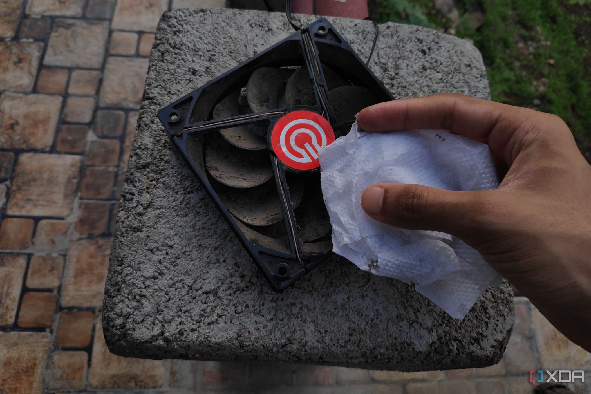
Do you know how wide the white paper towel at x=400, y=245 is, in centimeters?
Just about 11.6 centimetres.

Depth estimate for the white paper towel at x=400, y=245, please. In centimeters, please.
About 29.0 centimetres from the camera.

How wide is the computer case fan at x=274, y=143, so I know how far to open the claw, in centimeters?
Best guess: 9.7 centimetres.

